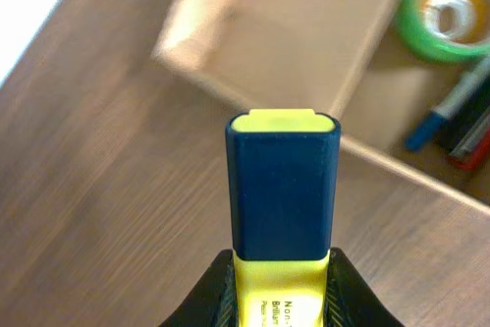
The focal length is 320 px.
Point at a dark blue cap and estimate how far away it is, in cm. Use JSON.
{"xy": [281, 161], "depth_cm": 6.6}
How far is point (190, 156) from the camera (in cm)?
32.2
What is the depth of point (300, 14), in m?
0.228
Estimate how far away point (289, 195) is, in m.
0.069
